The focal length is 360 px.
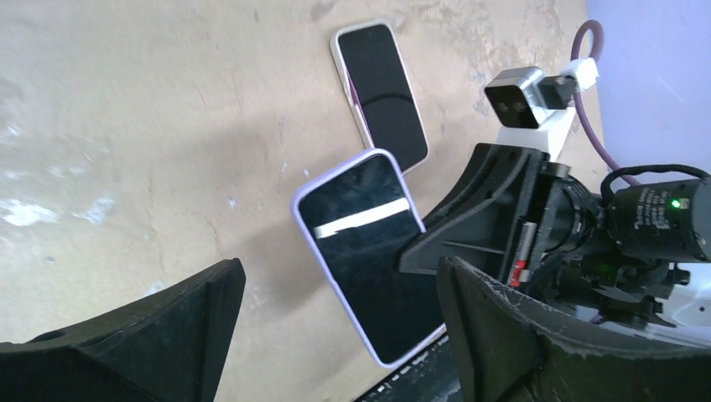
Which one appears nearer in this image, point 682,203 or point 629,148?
point 682,203

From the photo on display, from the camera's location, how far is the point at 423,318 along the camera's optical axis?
0.870 feet

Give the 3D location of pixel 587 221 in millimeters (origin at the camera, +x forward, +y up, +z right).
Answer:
(279, -13, 177)

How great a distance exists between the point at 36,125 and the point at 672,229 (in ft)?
1.347

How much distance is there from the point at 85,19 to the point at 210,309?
23.5cm

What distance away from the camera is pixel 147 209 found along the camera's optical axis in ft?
0.831

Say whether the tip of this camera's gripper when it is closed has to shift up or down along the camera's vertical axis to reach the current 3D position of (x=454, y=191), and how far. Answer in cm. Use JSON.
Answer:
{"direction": "up", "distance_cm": 3.5}

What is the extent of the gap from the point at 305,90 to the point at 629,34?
63.3 centimetres

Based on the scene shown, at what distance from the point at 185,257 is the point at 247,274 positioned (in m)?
0.050

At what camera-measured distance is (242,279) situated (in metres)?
0.147

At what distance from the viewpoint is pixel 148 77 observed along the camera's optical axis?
0.831ft

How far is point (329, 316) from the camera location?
340 millimetres

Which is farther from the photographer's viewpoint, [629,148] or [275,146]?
[629,148]

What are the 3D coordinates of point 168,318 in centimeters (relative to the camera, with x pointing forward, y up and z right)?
(8.9, -2.9, -4.8)

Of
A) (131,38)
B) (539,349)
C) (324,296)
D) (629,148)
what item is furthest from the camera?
(629,148)

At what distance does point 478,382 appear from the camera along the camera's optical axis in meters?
0.107

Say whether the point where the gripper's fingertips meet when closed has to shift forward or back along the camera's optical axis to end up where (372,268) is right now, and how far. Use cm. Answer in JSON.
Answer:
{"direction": "forward", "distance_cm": 9.4}

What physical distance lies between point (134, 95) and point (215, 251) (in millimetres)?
125

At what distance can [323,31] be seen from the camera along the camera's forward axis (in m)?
0.333

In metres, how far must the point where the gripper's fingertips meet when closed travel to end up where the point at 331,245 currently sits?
0.081

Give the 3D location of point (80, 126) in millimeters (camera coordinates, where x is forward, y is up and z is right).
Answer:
(232, 51, -182)

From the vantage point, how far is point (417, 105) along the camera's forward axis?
402mm

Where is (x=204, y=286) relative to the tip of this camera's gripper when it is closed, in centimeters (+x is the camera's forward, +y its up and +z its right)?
(-3.8, 0.0, -4.0)

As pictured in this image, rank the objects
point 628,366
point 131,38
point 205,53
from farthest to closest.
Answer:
point 205,53
point 131,38
point 628,366

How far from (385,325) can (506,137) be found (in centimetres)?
17.9

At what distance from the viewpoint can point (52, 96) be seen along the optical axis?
0.223 metres

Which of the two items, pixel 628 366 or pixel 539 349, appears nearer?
pixel 628 366
